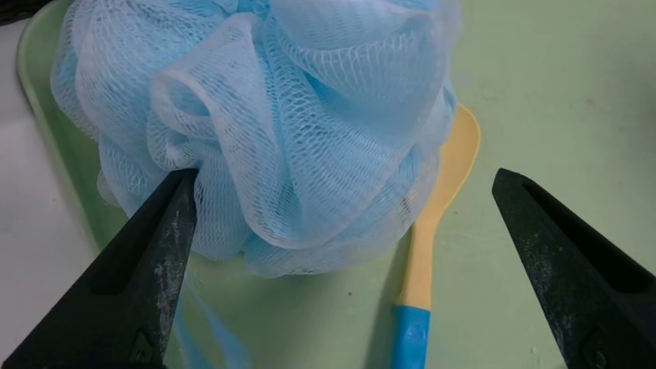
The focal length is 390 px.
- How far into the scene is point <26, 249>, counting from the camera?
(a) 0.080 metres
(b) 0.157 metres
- (b)
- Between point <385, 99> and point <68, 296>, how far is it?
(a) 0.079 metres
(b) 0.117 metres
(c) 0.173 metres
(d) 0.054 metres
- (a)
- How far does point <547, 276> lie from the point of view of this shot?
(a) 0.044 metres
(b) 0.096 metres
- (b)
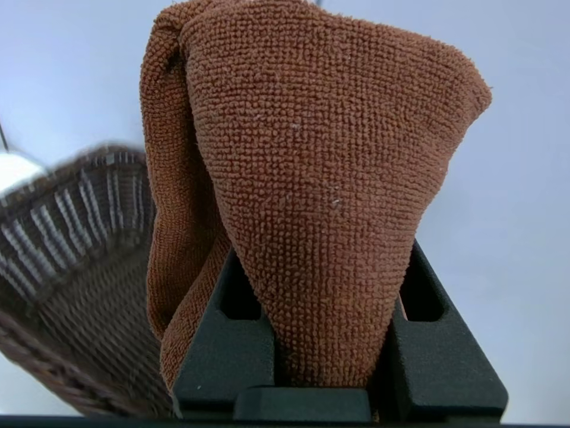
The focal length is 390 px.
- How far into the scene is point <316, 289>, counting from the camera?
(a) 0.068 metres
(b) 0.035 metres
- (a)
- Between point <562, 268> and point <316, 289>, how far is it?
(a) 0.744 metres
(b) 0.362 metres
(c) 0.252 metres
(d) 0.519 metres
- (c)
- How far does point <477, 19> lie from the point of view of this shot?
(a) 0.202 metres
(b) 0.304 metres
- (a)
